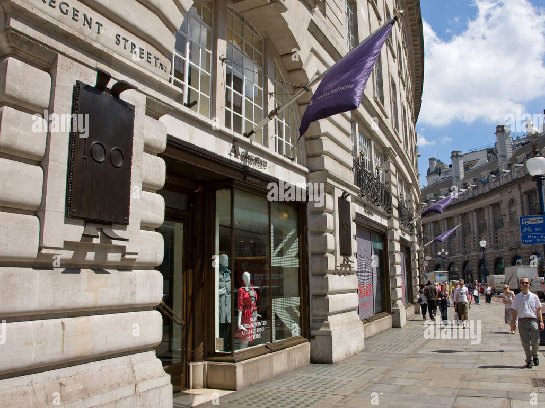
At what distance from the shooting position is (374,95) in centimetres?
1734

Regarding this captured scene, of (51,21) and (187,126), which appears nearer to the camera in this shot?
(51,21)

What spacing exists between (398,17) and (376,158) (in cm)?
960

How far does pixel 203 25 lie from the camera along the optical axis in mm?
8438

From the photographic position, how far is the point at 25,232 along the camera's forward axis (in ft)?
13.9

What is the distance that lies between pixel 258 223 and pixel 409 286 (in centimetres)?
1859

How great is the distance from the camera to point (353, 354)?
37.9ft

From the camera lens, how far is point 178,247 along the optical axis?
8.33m

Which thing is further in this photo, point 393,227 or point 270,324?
point 393,227

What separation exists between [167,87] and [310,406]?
5106 mm

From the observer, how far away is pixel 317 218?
11.1 meters

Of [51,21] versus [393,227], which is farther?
[393,227]

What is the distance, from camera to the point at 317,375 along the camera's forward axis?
895 cm

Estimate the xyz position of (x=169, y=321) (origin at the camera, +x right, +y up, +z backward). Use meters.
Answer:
(-1.83, -2.10, -7.88)

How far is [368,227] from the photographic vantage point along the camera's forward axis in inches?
622

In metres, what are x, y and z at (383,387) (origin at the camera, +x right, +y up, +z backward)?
(2.03, -3.35, -7.84)

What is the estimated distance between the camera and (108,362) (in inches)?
191

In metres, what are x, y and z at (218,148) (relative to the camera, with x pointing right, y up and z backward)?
(-0.96, 0.99, -7.99)

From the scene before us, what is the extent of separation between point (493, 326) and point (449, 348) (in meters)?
7.98

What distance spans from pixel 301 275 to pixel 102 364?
21.9ft

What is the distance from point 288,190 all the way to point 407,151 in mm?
18983

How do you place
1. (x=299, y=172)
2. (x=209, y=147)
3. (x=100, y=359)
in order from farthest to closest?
(x=299, y=172), (x=209, y=147), (x=100, y=359)

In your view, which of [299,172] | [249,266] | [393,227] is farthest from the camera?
[393,227]
